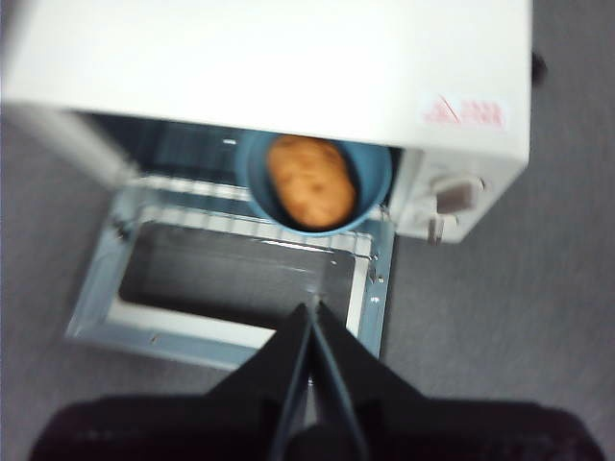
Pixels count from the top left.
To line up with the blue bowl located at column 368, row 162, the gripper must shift right.
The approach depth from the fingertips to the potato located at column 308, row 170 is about 218mm.
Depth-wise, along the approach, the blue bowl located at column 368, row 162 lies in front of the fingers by 237mm.
